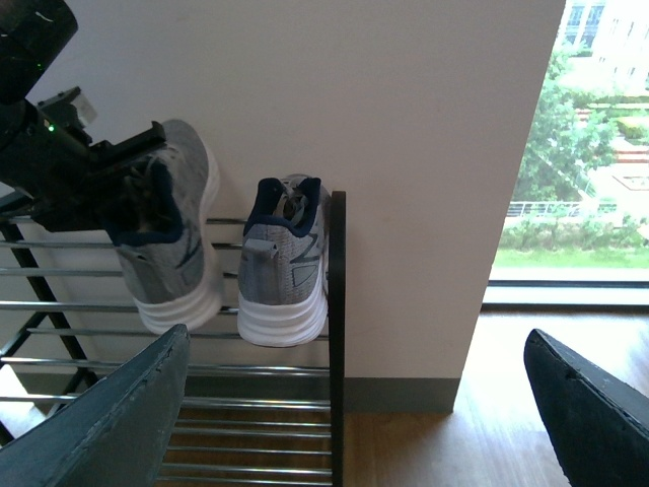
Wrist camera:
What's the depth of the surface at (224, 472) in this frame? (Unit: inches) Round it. The camera is 30 inches from the surface at (224, 472).
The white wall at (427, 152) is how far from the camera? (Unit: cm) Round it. I'd estimate 53 centimetres.
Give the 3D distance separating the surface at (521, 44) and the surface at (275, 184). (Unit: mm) My estimate is 326 millimetres.
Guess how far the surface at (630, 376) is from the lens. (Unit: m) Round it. 0.96 metres or so.
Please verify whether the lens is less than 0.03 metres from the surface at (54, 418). no
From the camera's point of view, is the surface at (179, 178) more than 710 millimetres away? no
